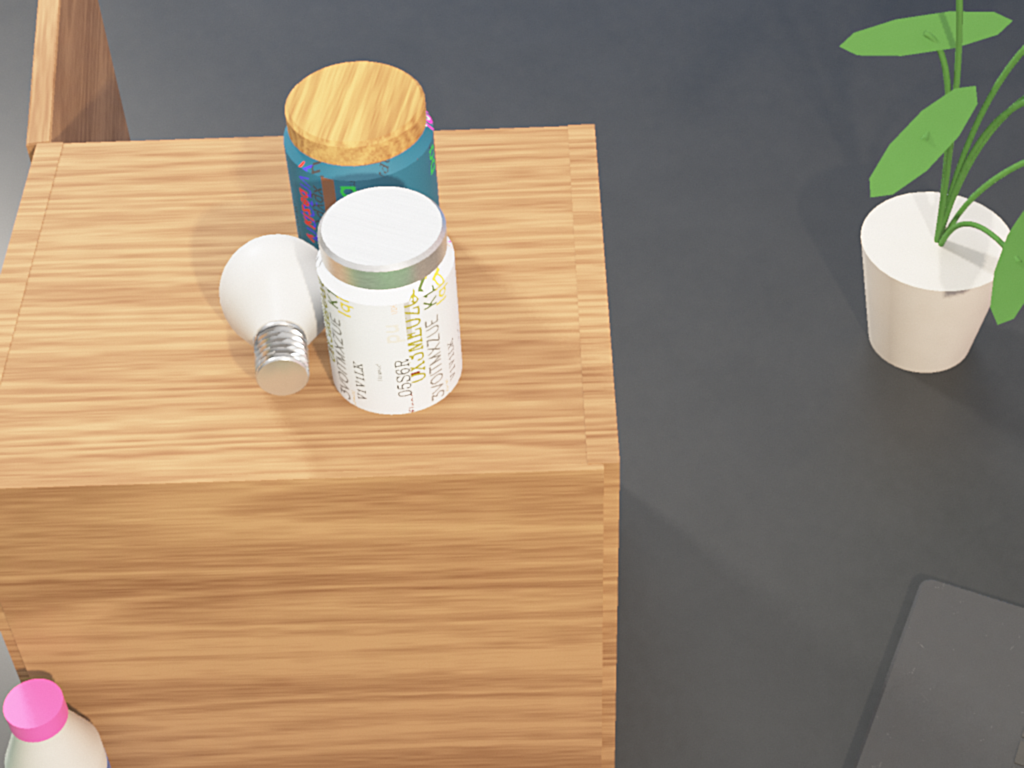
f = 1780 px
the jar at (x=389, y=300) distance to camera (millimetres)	794
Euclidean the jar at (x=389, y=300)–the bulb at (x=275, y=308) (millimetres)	75
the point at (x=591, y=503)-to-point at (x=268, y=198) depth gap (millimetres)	128
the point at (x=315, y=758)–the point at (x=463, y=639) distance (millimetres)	139
